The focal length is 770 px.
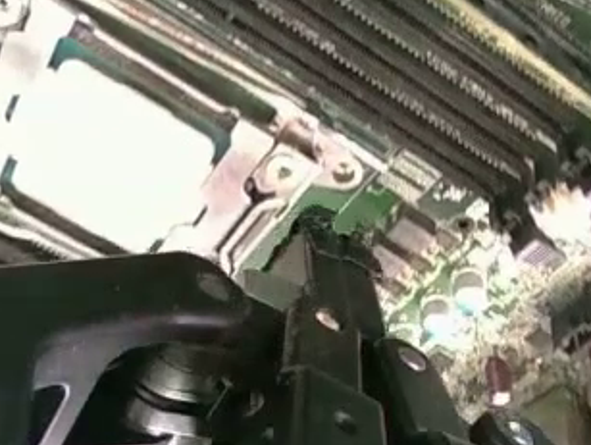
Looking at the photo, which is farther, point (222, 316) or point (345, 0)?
point (345, 0)

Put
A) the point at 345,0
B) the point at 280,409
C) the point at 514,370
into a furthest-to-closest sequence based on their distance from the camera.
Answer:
the point at 514,370, the point at 345,0, the point at 280,409

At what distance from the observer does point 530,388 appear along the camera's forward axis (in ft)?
0.712

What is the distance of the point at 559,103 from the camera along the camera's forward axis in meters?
0.161

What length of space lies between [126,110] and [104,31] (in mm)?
17

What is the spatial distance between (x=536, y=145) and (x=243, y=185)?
65 mm

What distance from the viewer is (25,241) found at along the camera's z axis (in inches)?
8.17

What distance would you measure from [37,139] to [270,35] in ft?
0.199

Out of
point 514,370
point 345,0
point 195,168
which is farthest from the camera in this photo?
point 514,370

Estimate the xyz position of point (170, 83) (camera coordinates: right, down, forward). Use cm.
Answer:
(-2.7, -3.0, 16.9)

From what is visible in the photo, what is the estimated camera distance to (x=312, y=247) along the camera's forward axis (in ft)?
0.469

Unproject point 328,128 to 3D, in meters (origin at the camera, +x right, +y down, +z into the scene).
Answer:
(0.007, -0.021, 0.175)

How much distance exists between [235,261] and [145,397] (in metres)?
0.095

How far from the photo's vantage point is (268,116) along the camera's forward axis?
0.173 meters

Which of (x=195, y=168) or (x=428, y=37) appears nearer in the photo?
(x=428, y=37)

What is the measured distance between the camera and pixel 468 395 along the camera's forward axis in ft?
0.732

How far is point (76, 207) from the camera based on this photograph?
0.623 ft

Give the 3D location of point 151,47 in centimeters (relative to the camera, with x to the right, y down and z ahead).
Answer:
(-3.1, -3.7, 16.5)

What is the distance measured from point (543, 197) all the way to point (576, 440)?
78mm

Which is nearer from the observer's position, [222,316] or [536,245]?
[222,316]

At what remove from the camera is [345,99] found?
0.169 metres

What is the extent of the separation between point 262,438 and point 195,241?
106 mm

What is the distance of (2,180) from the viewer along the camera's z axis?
0.190 m
